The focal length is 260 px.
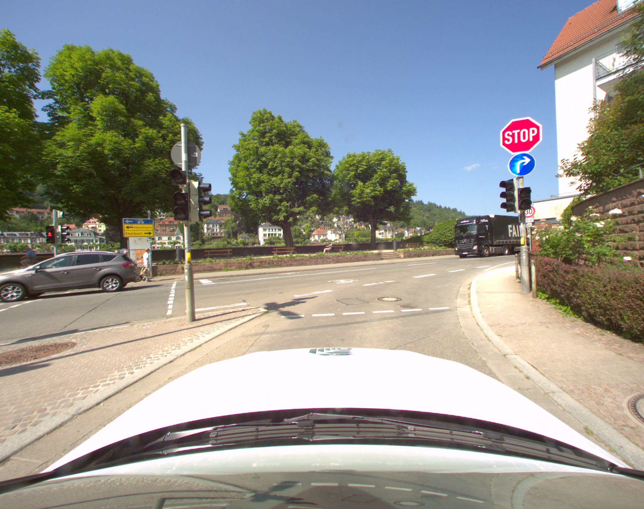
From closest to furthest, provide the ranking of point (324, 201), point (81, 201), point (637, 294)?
point (637, 294)
point (81, 201)
point (324, 201)

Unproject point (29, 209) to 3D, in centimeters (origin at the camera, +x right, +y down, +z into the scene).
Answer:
(-2143, -328, 1958)

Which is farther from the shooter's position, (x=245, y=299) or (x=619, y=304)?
(x=245, y=299)

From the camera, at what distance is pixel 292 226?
3276 centimetres

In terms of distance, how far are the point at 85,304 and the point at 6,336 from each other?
3.12 meters

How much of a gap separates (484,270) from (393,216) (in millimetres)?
21198

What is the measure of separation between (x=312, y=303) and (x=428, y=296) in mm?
3408

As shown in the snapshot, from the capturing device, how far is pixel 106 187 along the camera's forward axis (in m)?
18.7

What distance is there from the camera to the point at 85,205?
57.1 feet

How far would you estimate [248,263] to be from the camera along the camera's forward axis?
63.2ft

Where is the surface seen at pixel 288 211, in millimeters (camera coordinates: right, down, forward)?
(-3095, -3991, 24289)

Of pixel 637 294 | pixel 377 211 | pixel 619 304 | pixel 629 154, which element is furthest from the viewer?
pixel 377 211

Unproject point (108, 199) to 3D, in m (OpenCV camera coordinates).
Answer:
(-15.74, -4.00, 19.51)

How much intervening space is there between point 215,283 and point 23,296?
6.27 m

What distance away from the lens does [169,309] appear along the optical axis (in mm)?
7094

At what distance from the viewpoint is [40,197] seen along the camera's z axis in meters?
16.5

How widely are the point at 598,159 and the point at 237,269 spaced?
18.3 m

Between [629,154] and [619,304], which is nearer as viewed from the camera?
[619,304]

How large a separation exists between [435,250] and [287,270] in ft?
62.1

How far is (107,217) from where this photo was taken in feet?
62.9

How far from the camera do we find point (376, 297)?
7878mm

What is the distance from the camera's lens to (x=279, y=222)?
86.6 ft
